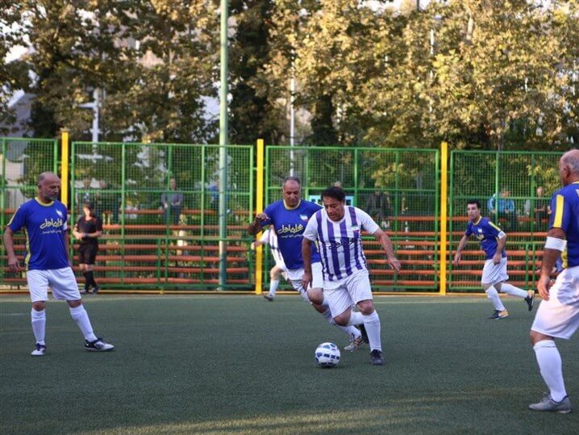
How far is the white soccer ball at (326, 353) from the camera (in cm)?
981.2
